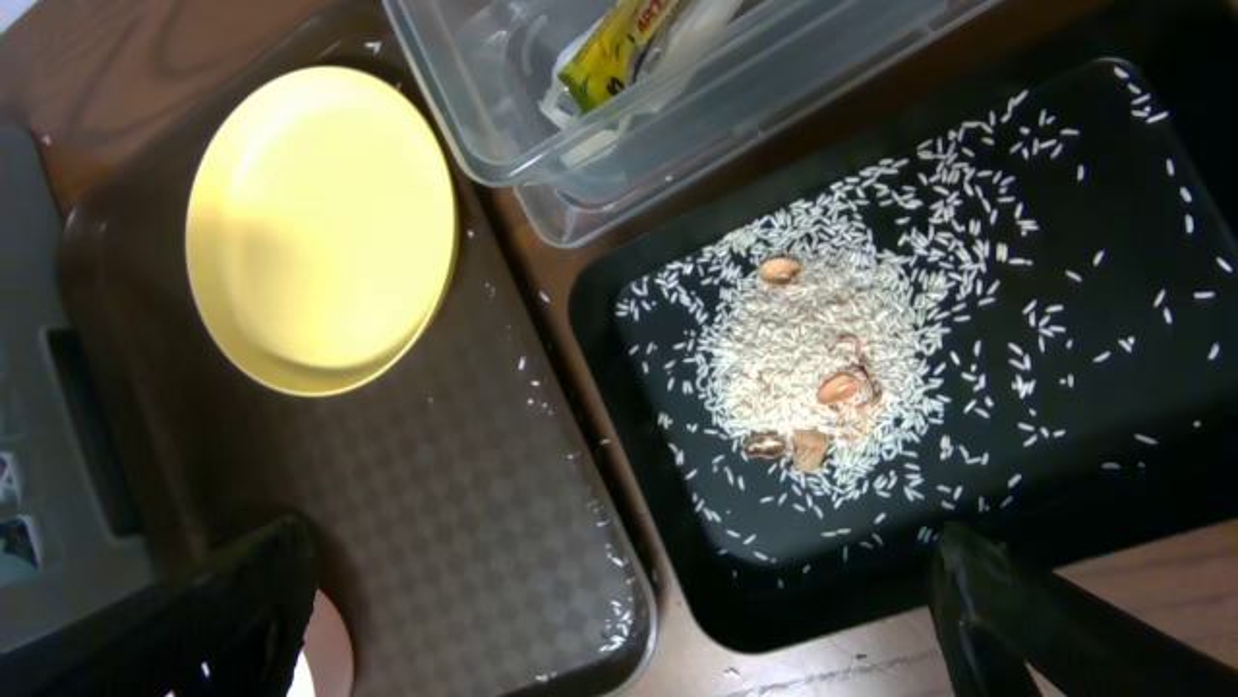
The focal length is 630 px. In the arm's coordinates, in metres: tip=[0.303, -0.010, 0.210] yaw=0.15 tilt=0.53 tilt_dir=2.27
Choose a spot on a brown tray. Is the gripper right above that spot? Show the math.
Brown tray: at (484, 577)
Where the gripper would land: (746, 426)
Error right in the image ≈ -0.142 m
Error up in the image ≈ -0.089 m
Image right, in the arm's axes = (cos(yaw), sin(yaw)) = (cos(0.15), sin(0.15)) = (0.989, 0.149)
Image up, in the arm's axes = (-sin(yaw), cos(yaw)) = (-0.149, 0.989)
Move = error right × image right + error up × image up = -0.142 × (0.989, 0.149) + (-0.089) × (-0.149, 0.989) = (-0.127, -0.109) m
Target = tip + move = (0.303, -0.010) + (-0.127, -0.109) = (0.176, -0.119) m
Distance to move = √((-0.127)² + (-0.109)²) = 0.167 m
Lined up (within 0.02 m)? 0.167 ≥ 0.02, so no
